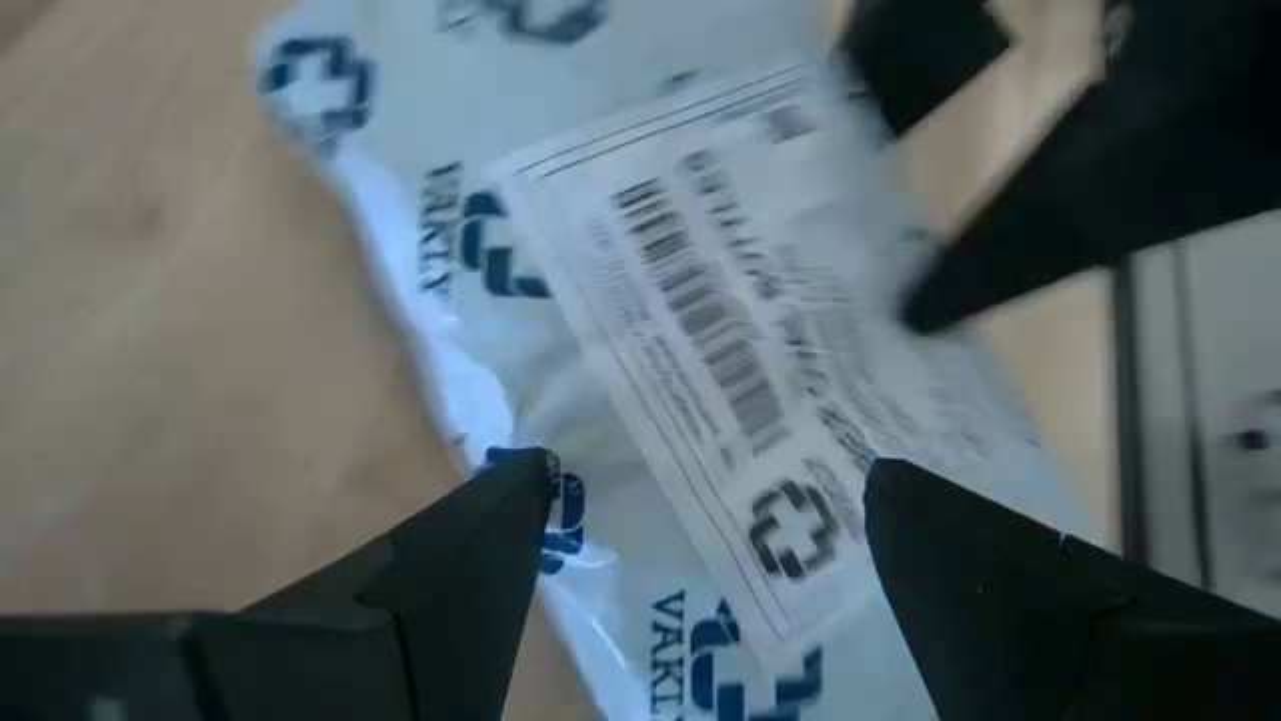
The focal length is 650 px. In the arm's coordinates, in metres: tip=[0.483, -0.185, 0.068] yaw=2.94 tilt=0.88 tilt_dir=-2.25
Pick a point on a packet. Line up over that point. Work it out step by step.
Packet: pixel (699, 343)
Spot straight below the gripper: (667, 494)
Error right in the image ≈ 0.003 m
Error up in the image ≈ 0.029 m
Image right, in the arm's axes = (cos(yaw), sin(yaw)) = (cos(2.94), sin(2.94)) = (-0.980, 0.200)
Image up, in the arm's axes = (-sin(yaw), cos(yaw)) = (-0.200, -0.980)
Move = error right × image right + error up × image up = 0.003 × (-0.980, 0.200) + 0.029 × (-0.200, -0.980) = (-0.009, -0.028) m
Goal = tip + move = (0.483, -0.185) + (-0.009, -0.028) = (0.474, -0.213) m
Length of the move = √((-0.009)² + (-0.028)²) = 0.029 m
Lined up to begin with (within 0.02 m)? 0.029 ≥ 0.02, so no
